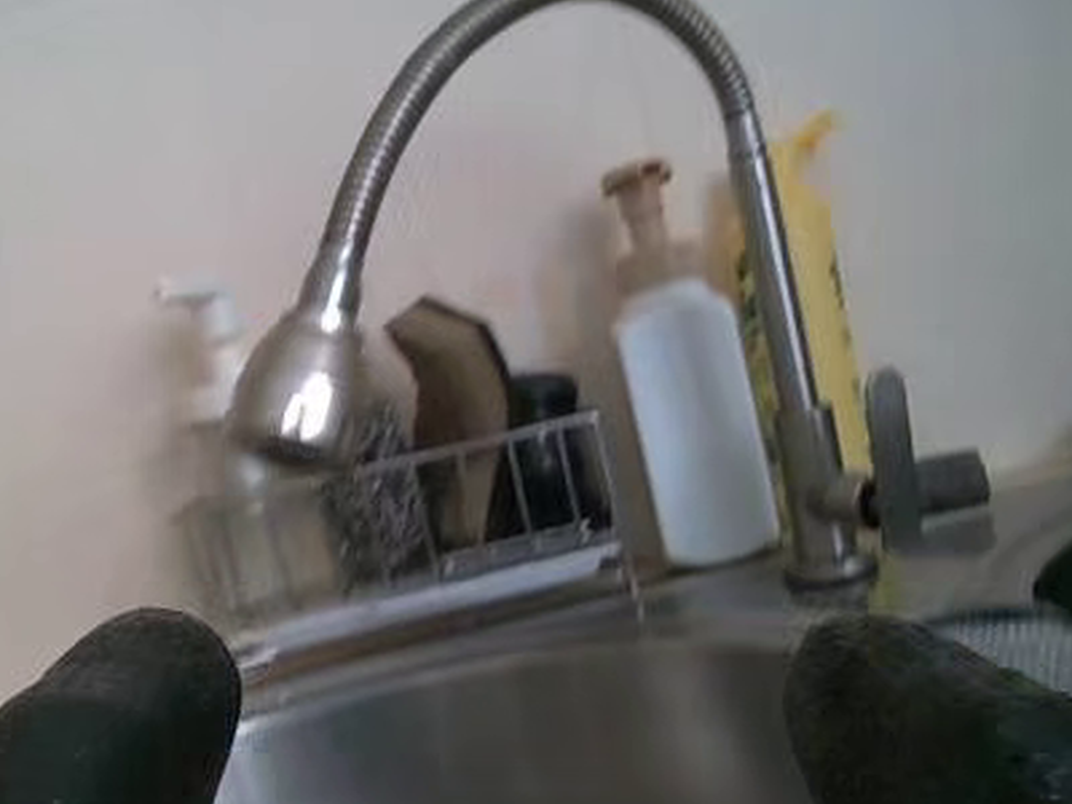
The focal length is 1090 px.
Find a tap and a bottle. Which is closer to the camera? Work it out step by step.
Tap: at (293, 403), depth ≈ 30.0 cm
Bottle: at (682, 352), depth ≈ 49.3 cm
Depths: 30.0 < 49.3
Closer: tap
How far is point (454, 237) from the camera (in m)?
0.54
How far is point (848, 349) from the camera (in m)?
0.51
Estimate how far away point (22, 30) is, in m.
0.53
